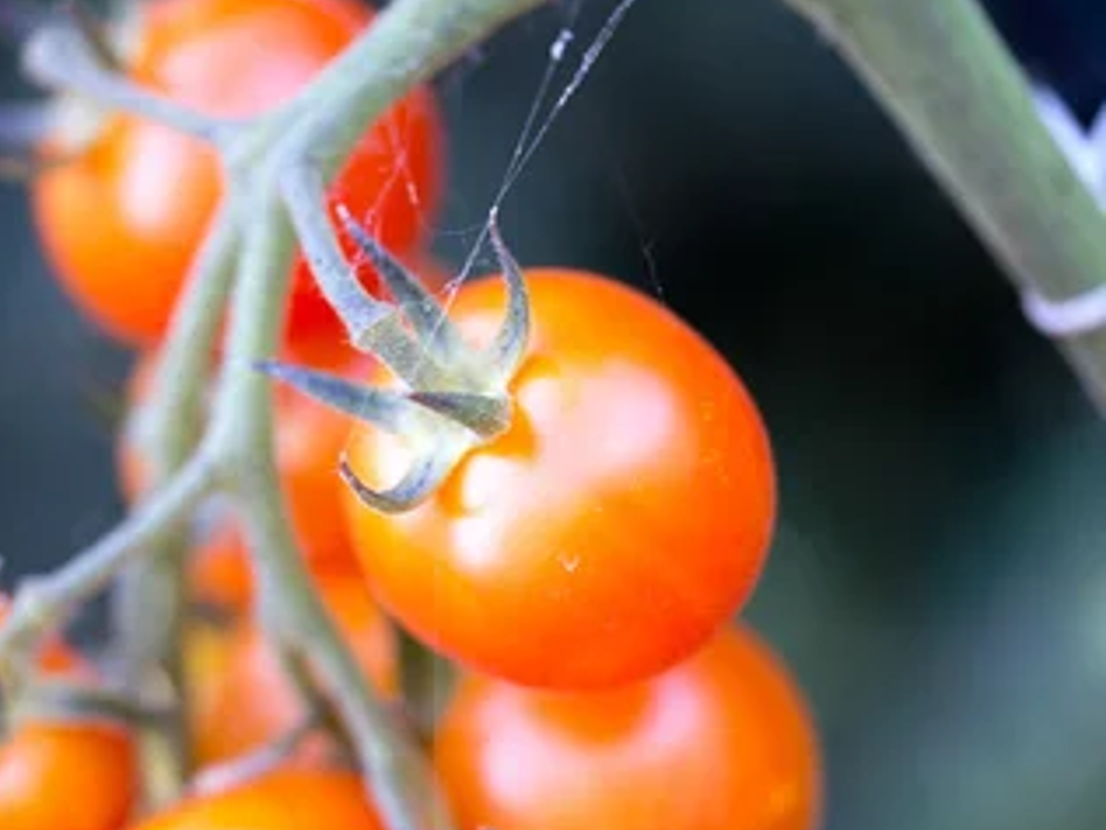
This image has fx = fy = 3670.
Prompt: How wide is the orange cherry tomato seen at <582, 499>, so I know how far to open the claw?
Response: 2.4 centimeters.

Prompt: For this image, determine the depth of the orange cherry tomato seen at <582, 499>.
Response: 21.7 centimeters.

